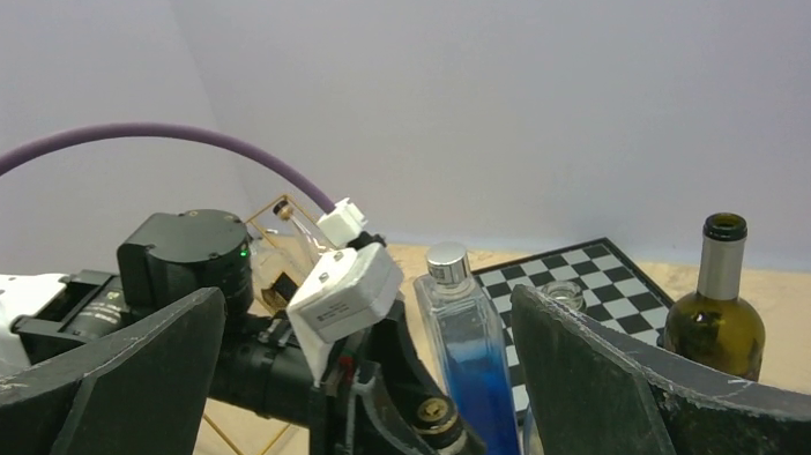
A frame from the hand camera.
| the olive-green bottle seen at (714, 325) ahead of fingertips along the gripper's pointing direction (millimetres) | 147 |
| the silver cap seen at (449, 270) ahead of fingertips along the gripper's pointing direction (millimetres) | 173 |
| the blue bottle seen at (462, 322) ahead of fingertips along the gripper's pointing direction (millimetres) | 148 |
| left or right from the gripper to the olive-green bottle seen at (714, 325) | right |
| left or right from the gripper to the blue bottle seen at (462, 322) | right |
